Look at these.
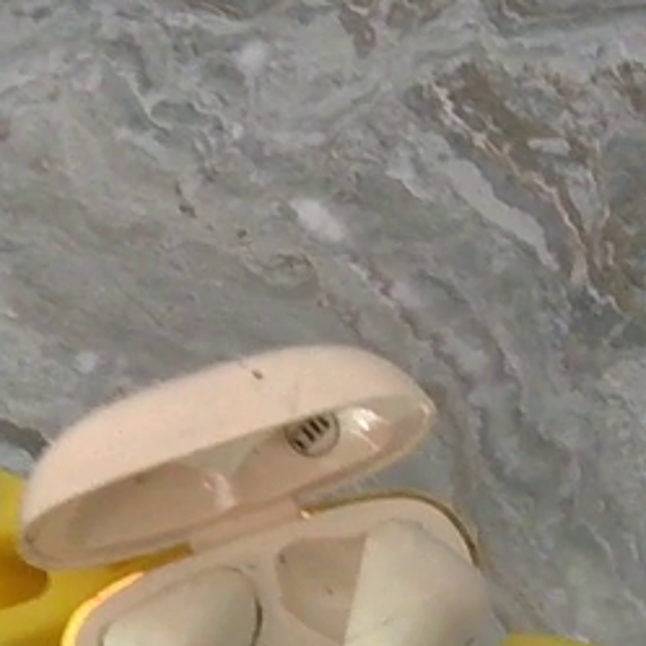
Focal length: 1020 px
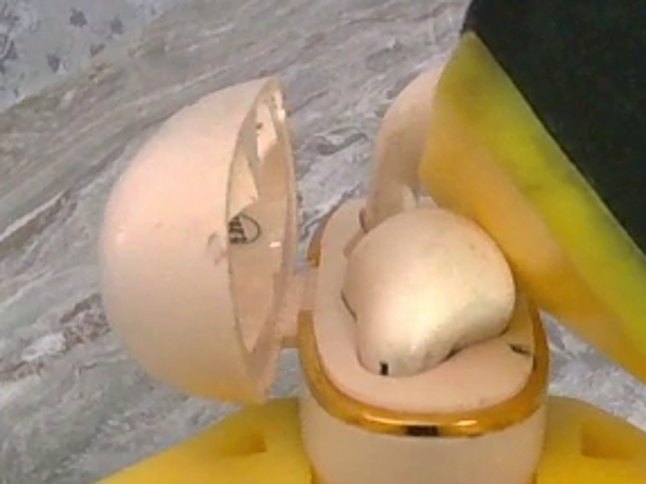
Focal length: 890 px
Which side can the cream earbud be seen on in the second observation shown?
Right

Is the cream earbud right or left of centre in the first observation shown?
Right

